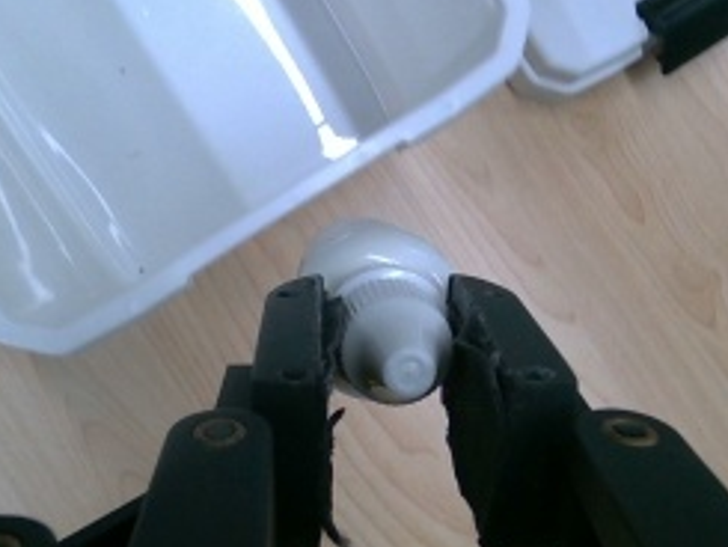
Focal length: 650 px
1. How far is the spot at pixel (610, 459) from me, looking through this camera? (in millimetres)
Approximately 69 mm.
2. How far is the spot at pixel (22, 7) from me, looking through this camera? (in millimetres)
Approximately 280 mm.
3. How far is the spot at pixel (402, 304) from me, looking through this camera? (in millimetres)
Approximately 102 mm.
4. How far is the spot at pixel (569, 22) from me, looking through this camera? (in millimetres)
Approximately 289 mm.
